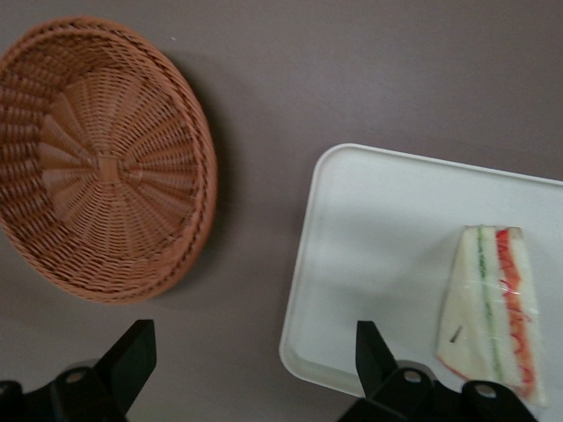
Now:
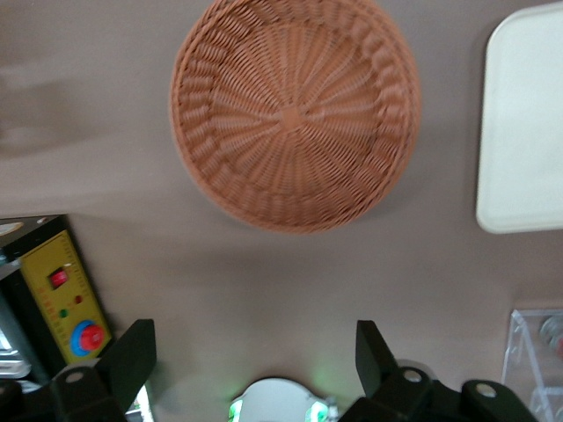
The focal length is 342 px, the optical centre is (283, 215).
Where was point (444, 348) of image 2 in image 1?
out of view
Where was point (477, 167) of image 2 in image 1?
[292, 294]
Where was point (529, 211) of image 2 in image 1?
[338, 365]
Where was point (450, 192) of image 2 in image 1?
[260, 311]
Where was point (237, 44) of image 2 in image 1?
[78, 77]
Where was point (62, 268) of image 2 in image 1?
out of view
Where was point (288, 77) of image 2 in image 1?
[117, 128]
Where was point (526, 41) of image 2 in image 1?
[357, 177]
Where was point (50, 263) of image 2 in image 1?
out of view
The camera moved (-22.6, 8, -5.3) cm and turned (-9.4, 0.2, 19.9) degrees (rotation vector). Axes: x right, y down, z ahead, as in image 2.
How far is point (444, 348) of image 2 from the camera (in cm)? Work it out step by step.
Same point in image 1: out of view, so can't triangulate
Depth by eye: about 56.7 cm
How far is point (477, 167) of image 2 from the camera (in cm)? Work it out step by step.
Same point in image 1: (292, 294)
Lens distortion: small
With the camera's turn undone = (292, 294) rotated by (9.4, -0.2, -19.9) degrees = (307, 230)
Shift in x = 307 - 477 = -170 px
Pixels from centre = 307 - 283 = 24 px
Depth = (focal length * move right - pixels from centre * move ahead) / shift = (342 * (-22.6) - 24 * (-5.3)) / (-170) = (-7729.2 - (-127.2)) / (-170) = -7602 / (-170) = 44.7 cm
